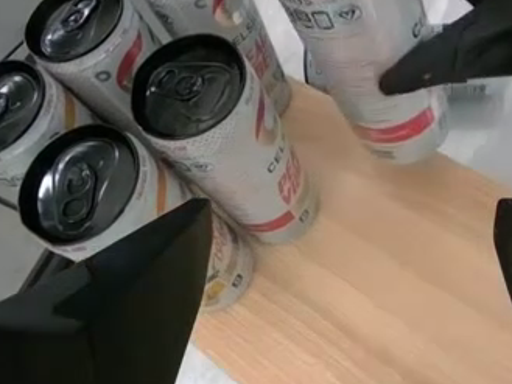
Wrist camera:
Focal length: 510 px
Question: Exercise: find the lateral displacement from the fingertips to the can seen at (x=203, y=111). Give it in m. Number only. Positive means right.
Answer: -0.052

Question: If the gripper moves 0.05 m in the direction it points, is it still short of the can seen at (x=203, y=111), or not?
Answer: yes

